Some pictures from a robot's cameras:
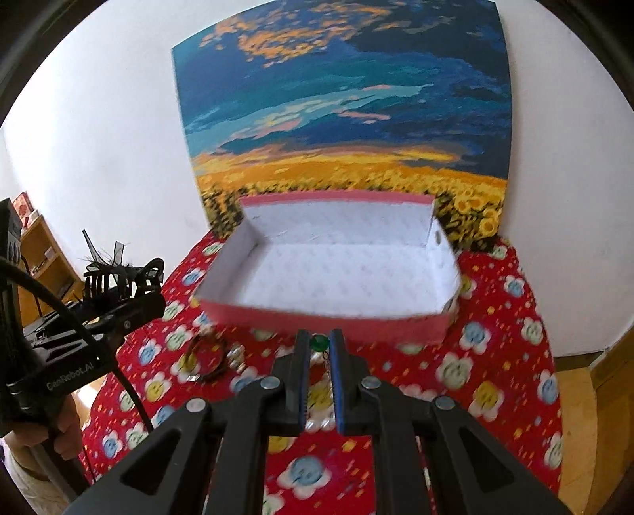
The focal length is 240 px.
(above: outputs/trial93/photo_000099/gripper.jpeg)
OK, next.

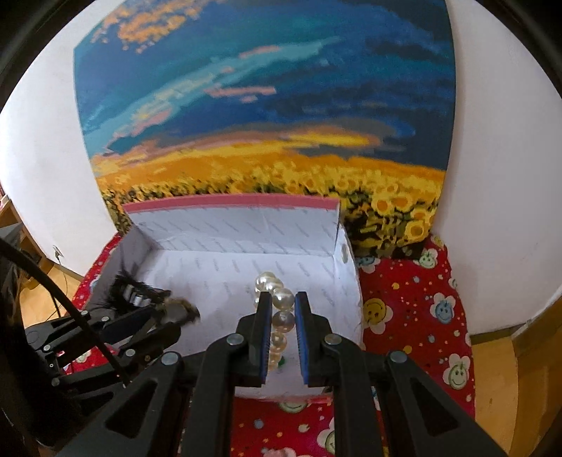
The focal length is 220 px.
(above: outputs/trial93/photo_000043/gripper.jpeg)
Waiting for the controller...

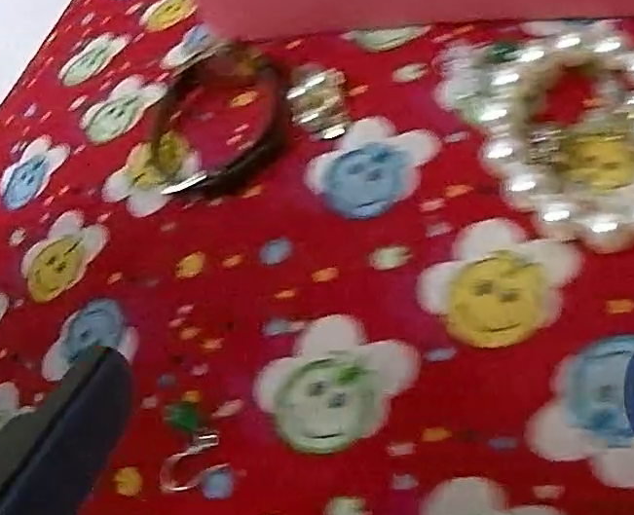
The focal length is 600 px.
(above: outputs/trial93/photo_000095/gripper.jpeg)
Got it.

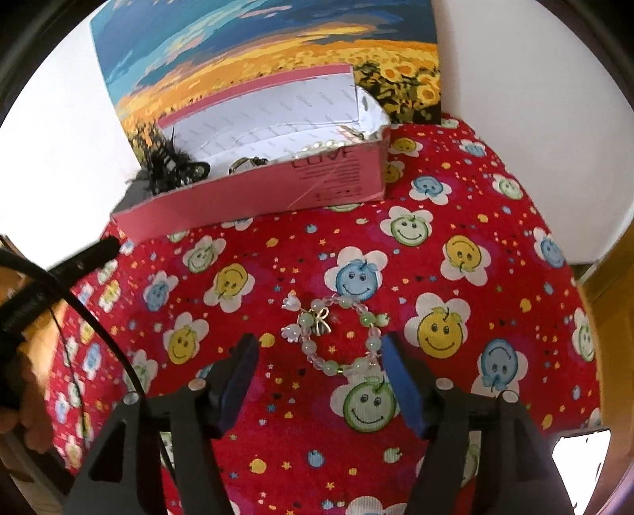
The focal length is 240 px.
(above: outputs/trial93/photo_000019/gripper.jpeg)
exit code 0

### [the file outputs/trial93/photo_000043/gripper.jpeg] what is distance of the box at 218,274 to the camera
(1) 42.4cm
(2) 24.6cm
(2) 24.6cm

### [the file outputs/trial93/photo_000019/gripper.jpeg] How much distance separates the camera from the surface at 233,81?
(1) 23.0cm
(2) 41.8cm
(1) 23.0cm

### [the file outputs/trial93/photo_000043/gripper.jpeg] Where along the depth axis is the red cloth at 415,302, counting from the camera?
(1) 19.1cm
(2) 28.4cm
(1) 19.1cm

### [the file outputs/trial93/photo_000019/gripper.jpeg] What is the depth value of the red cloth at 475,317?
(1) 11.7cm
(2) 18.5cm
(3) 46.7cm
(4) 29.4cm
(1) 11.7cm

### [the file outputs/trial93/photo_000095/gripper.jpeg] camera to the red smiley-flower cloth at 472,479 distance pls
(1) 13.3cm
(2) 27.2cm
(1) 13.3cm

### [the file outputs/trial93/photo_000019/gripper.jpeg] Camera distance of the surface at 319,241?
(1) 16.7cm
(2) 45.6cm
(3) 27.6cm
(1) 16.7cm

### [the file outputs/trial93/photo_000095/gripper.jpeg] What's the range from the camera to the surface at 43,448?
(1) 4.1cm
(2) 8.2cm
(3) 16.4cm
(2) 8.2cm

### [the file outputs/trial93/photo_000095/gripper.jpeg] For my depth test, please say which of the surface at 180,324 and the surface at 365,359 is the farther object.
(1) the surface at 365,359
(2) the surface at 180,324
(2) the surface at 180,324

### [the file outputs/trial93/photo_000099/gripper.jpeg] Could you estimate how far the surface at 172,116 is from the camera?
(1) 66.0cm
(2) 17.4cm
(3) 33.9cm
(3) 33.9cm

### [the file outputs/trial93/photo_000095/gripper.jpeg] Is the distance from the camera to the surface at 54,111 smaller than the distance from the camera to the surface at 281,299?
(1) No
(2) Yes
(1) No

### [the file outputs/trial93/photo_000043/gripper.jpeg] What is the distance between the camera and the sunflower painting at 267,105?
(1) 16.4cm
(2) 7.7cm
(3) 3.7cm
(1) 16.4cm

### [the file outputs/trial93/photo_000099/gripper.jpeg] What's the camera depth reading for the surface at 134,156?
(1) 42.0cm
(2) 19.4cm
(1) 42.0cm

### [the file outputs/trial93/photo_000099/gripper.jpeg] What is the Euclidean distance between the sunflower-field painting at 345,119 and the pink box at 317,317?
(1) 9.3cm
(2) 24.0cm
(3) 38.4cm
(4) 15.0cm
(2) 24.0cm

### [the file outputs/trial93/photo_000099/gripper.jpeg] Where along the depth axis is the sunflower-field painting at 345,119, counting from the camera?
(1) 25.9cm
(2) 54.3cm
(1) 25.9cm

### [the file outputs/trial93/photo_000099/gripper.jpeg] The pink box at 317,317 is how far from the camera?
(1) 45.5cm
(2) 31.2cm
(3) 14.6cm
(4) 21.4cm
(4) 21.4cm

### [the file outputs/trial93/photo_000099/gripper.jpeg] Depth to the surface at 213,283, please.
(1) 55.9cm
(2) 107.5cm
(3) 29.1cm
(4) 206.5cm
(3) 29.1cm

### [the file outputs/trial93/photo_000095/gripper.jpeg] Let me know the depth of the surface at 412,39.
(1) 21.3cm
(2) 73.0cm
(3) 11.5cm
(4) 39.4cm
(1) 21.3cm

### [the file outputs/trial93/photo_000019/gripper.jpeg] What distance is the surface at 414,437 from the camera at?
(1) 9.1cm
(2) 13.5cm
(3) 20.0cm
(1) 9.1cm

